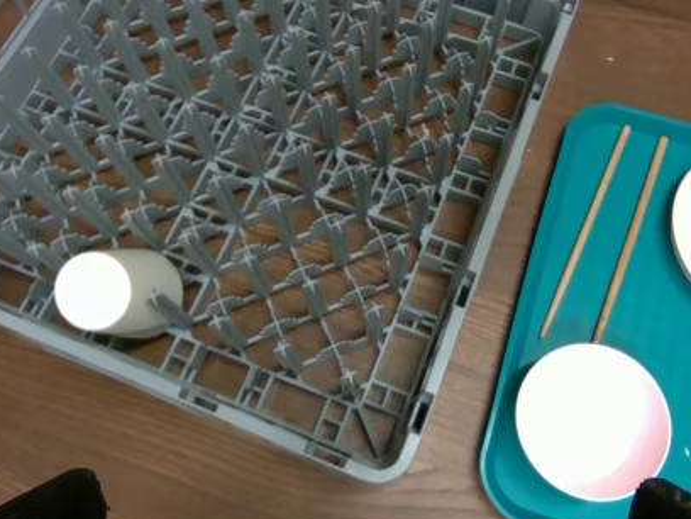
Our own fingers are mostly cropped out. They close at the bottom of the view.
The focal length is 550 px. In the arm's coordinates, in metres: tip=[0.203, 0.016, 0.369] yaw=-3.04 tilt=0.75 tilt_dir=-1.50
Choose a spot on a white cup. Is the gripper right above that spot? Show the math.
White cup: pixel (109, 280)
Where the gripper would land: (353, 482)
Error right in the image ≈ -0.178 m
Error up in the image ≈ 0.136 m
Image right, in the arm's axes = (cos(yaw), sin(yaw)) = (cos(-3.04), sin(-3.04)) = (-0.995, -0.101)
Image up, in the arm's axes = (-sin(yaw), cos(yaw)) = (0.101, -0.995)
Move = error right × image right + error up × image up = -0.178 × (-0.995, -0.101) + 0.136 × (0.101, -0.995) = (0.191, -0.117) m
Goal = tip + move = (0.203, 0.016) + (0.191, -0.117) = (0.394, -0.101) m
Distance to move = √(0.191² + (-0.117)²) = 0.224 m
Lined up (within 0.02 m)? 0.224 ≥ 0.02, so no
